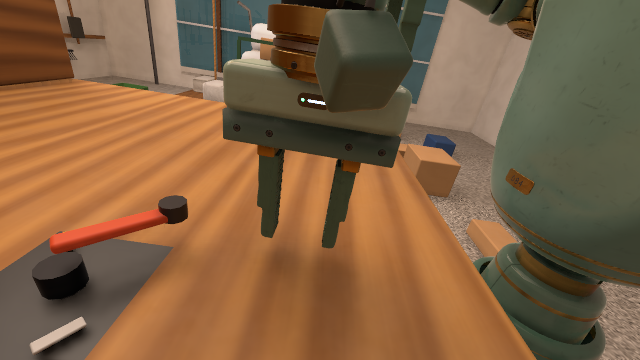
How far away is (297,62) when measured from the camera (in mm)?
137

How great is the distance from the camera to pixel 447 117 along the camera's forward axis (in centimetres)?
490.4

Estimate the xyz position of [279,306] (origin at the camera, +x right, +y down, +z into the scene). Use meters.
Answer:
(-0.029, 0.090, 0.185)

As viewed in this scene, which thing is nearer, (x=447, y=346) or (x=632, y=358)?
(x=447, y=346)

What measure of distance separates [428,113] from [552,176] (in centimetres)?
497.2

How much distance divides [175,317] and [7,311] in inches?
3.74

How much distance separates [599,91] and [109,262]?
0.560 metres

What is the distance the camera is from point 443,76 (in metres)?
4.589

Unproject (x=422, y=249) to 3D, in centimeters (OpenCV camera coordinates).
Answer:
(10.5, 7.1, 26.6)

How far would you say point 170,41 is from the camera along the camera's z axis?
4506 millimetres

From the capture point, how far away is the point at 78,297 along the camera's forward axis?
16.9 cm

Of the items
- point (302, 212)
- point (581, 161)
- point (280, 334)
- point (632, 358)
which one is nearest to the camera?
point (280, 334)

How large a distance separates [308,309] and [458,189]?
8.860 feet

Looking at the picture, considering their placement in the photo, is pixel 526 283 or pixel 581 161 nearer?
pixel 581 161

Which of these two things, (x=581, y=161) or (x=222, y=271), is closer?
(x=222, y=271)

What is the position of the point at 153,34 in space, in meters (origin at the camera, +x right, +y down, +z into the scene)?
(-2.854, -2.494, 4.468)

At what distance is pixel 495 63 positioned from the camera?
4.466 meters

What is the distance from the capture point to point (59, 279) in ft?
0.530

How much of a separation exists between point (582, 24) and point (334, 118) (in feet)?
1.477

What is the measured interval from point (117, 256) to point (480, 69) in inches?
219.73

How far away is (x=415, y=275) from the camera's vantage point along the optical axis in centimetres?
23.2

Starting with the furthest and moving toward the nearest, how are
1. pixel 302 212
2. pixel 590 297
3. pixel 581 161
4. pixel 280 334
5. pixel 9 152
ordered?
pixel 590 297
pixel 581 161
pixel 9 152
pixel 302 212
pixel 280 334

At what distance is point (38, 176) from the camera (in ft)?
0.917
